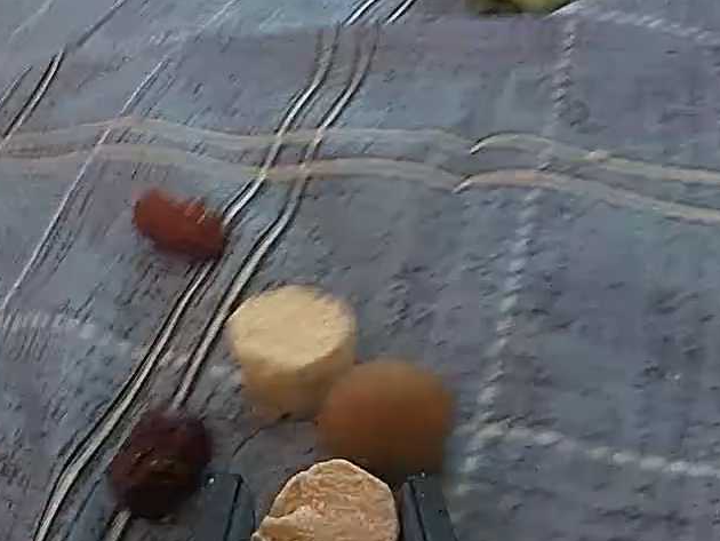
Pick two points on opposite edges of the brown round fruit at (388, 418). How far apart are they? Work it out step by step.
True span ≈ 2.4 cm
Edge pixels: (328, 394), (446, 441)
Span in the image = √((446 − 328)² + (441 − 394)²) = 127 px
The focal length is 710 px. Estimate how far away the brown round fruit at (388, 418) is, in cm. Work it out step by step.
Depth = focal length × true span / span in the image = 710 × 2.4 / 127 = 13.4 cm
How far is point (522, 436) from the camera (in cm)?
13.7
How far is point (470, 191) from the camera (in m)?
0.181
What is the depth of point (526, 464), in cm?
13.3
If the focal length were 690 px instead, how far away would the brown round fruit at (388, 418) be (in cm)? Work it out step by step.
Depth = focal length × true span / span in the image = 690 × 2.4 / 127 = 13.0 cm
